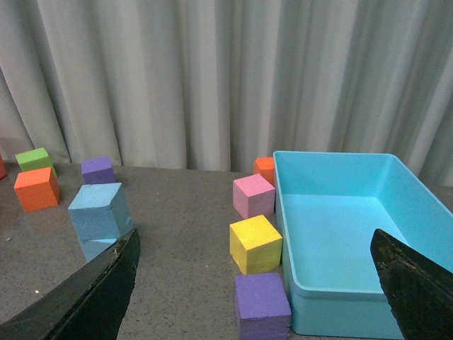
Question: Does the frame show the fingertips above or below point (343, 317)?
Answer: above

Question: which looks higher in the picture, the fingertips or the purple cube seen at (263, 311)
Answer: the fingertips

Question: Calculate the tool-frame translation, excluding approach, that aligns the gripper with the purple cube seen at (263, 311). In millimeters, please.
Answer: 32 mm to the right, then 218 mm down

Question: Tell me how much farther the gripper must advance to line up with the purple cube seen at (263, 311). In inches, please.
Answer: 4.6 in

